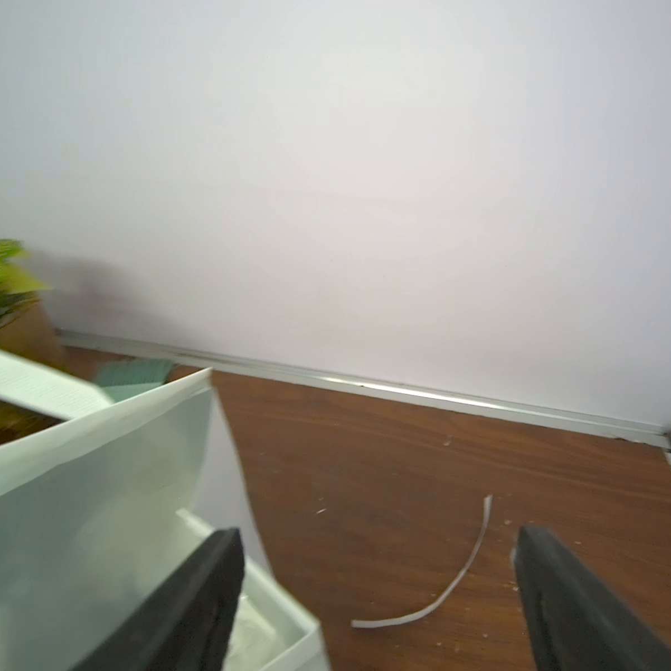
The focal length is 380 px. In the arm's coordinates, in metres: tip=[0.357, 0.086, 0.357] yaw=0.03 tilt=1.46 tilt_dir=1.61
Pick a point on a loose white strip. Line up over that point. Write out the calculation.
Loose white strip: at (461, 573)
Where the gripper would land: below the picture
Error right in the picture: about 0.092 m
Error up in the picture: about 0.165 m
Picture right, in the arm's axes = (cos(yaw), sin(yaw)) = (cos(0.03), sin(0.03)) = (1.000, 0.030)
Picture up, in the arm's axes = (-sin(yaw), cos(yaw)) = (-0.030, 1.000)
Move = error right * picture right + error up * picture up = 0.092 * (1.000, 0.030) + 0.165 * (-0.030, 1.000) = (0.087, 0.168) m
New position = tip + move = (0.357, 0.086) + (0.087, 0.168) = (0.444, 0.254) m
Distance to move = sqrt(0.087^2 + 0.168^2) = 0.189 m
Lined up to begin with (within 0.02 m)? 0.189 >= 0.02, so no
